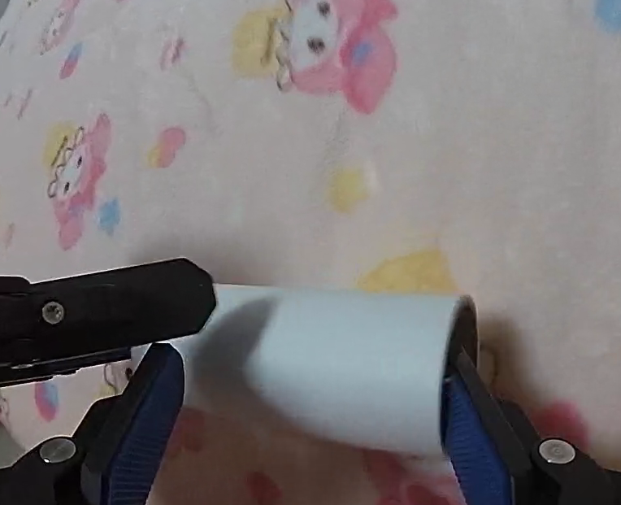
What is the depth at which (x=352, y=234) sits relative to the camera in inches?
6.95

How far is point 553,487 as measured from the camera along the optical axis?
6.9 centimetres

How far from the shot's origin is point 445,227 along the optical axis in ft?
0.506

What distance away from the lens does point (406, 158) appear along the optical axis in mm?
168

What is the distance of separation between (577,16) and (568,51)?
1.4 cm

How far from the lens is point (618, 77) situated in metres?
0.122

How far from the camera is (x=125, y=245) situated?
25.3cm

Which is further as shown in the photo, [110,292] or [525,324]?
[525,324]

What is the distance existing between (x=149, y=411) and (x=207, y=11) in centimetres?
23.5

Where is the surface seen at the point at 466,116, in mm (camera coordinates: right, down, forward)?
(52, -44, 155)

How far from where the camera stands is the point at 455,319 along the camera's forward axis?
0.109m

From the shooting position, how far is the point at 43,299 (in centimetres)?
9.4

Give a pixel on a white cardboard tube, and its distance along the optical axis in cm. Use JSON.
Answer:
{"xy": [351, 363], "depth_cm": 11.0}

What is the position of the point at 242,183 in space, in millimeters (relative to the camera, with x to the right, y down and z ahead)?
(-29, -30, 213)

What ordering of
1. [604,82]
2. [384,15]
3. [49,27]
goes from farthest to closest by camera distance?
1. [49,27]
2. [384,15]
3. [604,82]

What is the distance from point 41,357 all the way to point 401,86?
0.481 ft

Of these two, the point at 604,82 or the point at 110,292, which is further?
the point at 604,82

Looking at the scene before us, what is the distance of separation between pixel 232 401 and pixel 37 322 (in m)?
0.056
